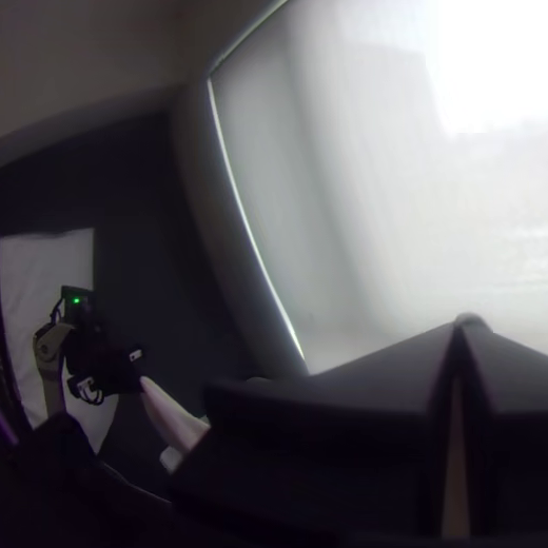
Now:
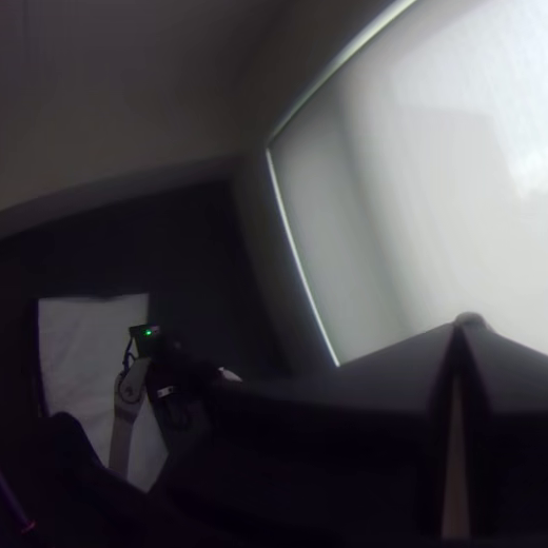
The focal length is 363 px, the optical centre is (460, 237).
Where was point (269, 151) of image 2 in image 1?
[210, 82]
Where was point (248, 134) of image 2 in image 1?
[190, 65]
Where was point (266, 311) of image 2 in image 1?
[200, 243]
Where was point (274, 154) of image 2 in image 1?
[216, 85]
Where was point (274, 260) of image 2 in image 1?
[211, 190]
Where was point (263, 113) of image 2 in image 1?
[208, 43]
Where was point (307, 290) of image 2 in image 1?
[243, 217]
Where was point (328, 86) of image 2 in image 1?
[277, 16]
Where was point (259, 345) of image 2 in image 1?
[195, 278]
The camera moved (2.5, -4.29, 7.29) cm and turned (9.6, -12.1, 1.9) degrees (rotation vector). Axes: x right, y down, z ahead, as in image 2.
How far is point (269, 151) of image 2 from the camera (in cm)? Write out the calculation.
Match in image 1: (210, 82)
Lens distortion: too large to triangulate
Depth by eye ~ 129.6 cm
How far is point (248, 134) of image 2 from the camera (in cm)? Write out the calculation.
Match in image 1: (190, 65)
Lens distortion: too large to triangulate
Depth by eye ~ 139.1 cm
